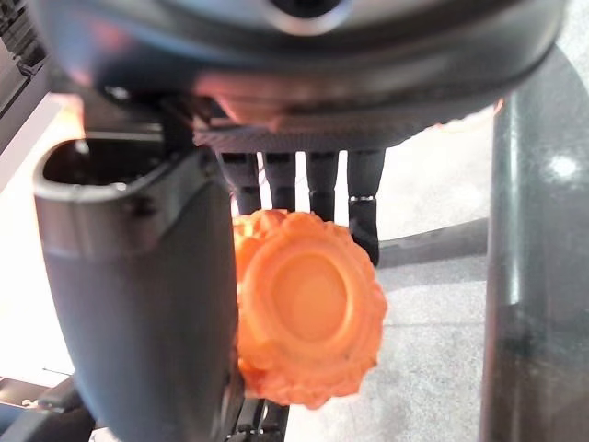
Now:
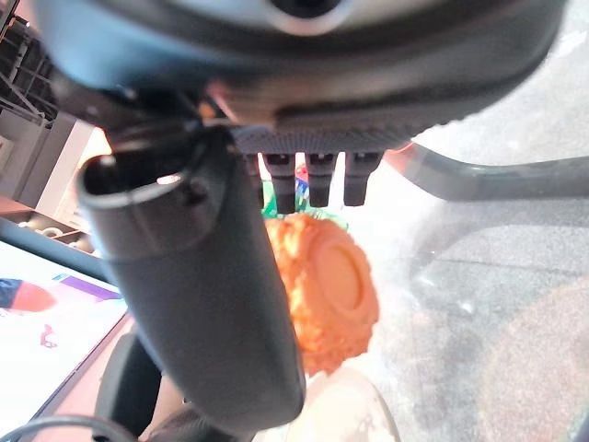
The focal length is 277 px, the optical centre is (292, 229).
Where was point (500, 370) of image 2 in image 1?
[430, 433]
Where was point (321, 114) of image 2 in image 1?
on the gripper
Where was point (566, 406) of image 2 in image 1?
out of view
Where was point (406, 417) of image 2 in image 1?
out of view
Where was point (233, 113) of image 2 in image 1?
on the gripper
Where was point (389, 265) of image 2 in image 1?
hidden
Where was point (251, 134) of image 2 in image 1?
on the gripper
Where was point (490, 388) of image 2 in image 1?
out of view
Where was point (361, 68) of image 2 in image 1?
on the gripper
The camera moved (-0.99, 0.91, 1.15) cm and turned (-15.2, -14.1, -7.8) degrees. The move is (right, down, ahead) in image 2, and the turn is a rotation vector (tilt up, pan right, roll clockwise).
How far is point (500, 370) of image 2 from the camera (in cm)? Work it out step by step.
In image 1: (430, 433)
Lens distortion: small
Without the rotation = (430, 433) rotated by (15.2, 14.1, 7.8) degrees = (471, 376)
Parallax in x = 471 − 500 = -29 px
Pixels from centre = 471 − 292 = 179 px
Depth = (focal length × move right − pixels from centre × move ahead) ÷ parallax = (277 × (-0.99) − 179 × 1.15) ÷ (-29) = (-274.23 − 205.85) ÷ (-29) = -480.08 ÷ (-29) = 16.6 cm
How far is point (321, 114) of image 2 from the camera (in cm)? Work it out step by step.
In image 1: it moves with the camera, so can't triangulate
Depth by eye ≈ 5.4 cm
